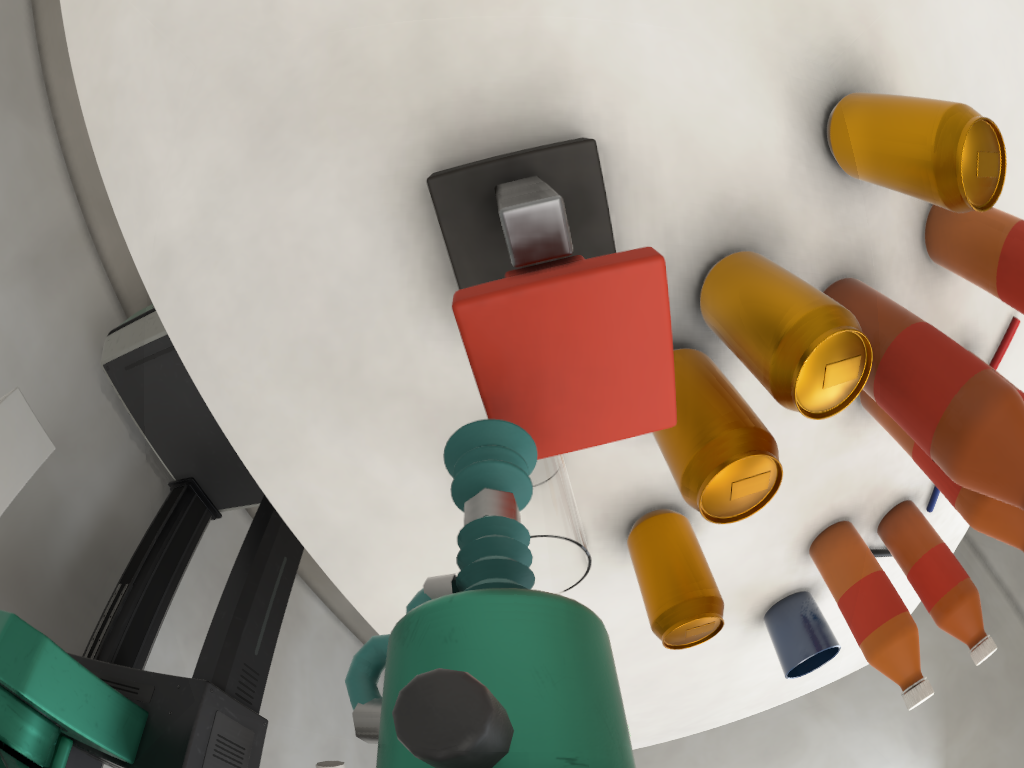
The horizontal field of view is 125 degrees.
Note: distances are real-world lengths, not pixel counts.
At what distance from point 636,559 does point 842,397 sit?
23.1cm

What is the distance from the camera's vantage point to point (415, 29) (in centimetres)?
20.0

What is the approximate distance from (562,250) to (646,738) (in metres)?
1.136

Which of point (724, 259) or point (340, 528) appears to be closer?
point (724, 259)

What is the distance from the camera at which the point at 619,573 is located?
0.445 metres

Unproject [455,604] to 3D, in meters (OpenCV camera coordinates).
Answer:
(-0.008, 0.033, 0.064)

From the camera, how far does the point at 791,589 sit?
0.514m

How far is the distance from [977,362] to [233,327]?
1.538ft

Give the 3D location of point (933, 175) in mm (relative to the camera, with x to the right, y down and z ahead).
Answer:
(213, -106, 152)

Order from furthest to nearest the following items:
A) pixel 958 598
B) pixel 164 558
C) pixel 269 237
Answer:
pixel 164 558 → pixel 958 598 → pixel 269 237

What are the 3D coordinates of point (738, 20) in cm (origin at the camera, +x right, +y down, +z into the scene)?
(13.5, -21.7, 19.8)

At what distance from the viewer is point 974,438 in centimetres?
15.5

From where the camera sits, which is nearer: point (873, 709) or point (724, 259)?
point (724, 259)

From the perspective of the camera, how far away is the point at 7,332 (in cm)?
57.6

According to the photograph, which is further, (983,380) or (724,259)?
(724,259)

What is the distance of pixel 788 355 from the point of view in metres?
0.194

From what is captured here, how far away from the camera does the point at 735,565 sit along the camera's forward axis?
461mm

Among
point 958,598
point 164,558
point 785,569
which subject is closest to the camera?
point 958,598

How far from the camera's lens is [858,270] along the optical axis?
285mm

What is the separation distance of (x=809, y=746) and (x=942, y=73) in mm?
2344

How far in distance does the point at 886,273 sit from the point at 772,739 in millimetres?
2168

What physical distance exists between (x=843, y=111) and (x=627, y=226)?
0.167 metres

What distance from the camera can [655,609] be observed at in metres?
0.321
